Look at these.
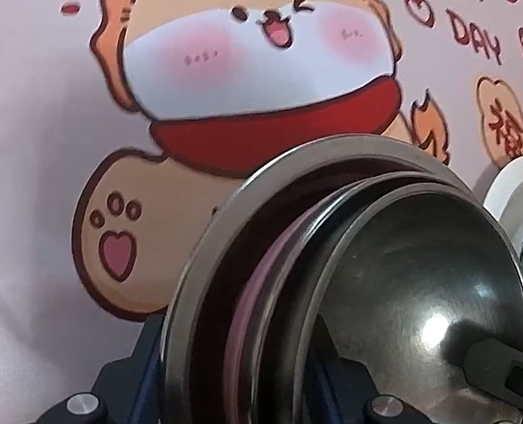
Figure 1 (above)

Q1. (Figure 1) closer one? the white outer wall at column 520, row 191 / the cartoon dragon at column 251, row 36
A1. cartoon dragon

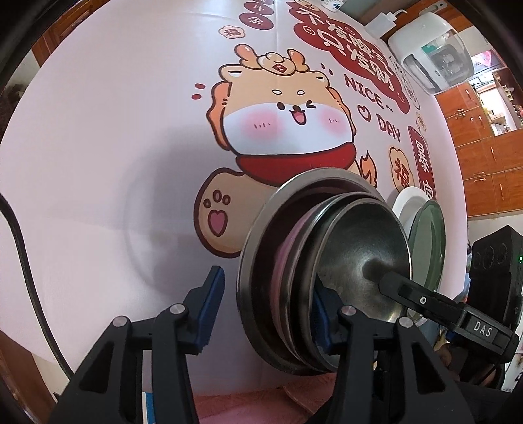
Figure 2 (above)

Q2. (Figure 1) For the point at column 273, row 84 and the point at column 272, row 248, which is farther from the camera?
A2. point at column 273, row 84

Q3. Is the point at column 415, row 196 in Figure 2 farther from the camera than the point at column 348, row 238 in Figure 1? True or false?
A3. true

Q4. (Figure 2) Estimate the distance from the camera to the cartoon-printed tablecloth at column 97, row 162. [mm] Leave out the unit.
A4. 118

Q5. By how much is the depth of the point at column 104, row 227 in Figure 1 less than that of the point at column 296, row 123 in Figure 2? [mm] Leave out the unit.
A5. 30

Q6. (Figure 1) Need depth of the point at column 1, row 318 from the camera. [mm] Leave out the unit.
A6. 132

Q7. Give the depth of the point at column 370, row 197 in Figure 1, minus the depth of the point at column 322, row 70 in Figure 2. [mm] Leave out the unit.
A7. -103

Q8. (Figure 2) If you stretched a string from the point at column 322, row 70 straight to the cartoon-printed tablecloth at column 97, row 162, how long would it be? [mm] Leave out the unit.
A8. 291

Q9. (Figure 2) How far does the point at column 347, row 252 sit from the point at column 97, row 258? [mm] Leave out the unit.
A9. 189

